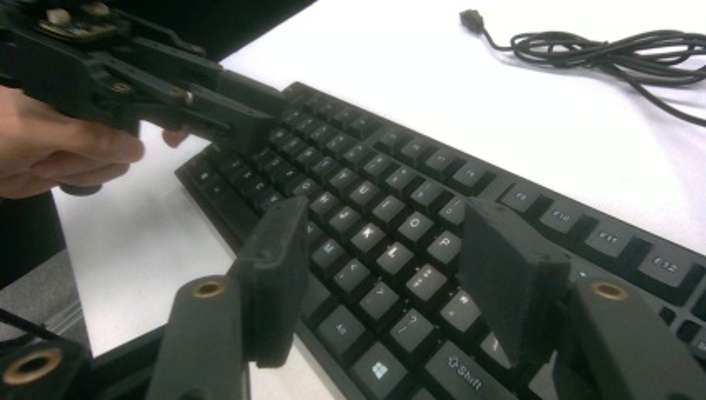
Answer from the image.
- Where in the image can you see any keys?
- (380, 165)
